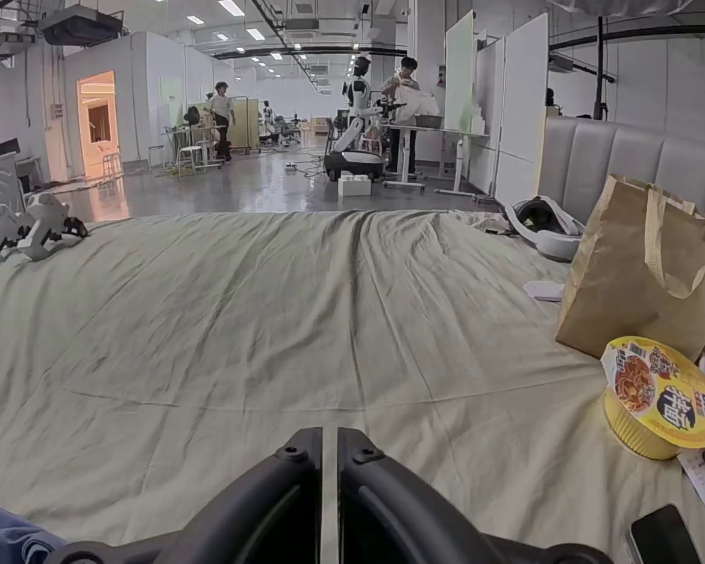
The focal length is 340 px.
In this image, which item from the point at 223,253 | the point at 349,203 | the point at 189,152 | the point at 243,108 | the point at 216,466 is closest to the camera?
the point at 216,466

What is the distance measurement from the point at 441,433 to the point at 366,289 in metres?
0.299

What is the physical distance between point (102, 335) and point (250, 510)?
1.600ft

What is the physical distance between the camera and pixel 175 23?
5406mm

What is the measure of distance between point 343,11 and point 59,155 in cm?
675.0

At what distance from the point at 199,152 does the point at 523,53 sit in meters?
5.361

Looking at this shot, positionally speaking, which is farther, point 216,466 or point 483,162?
point 483,162

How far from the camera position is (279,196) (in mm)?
3652

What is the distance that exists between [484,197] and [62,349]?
3.790 meters

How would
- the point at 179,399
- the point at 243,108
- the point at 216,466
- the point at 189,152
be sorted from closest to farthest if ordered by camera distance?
the point at 216,466
the point at 179,399
the point at 189,152
the point at 243,108

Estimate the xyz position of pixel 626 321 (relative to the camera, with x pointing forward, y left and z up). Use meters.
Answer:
(0.365, -0.369, -0.049)

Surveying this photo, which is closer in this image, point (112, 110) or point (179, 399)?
point (179, 399)

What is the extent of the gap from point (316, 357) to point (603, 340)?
39.8 centimetres

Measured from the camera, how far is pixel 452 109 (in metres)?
3.836

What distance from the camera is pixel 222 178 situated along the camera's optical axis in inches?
183.98

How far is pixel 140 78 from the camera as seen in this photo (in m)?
5.136

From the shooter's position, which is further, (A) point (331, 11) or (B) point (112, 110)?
(A) point (331, 11)

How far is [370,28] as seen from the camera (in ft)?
19.277

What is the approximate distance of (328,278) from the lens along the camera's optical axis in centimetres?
60.2

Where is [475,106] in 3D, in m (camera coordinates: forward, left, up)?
(3.340, -1.372, 1.926)

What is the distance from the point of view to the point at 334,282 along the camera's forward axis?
0.586 m

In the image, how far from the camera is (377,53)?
239.27 inches

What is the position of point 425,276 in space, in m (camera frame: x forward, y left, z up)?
(0.619, -0.134, 0.010)
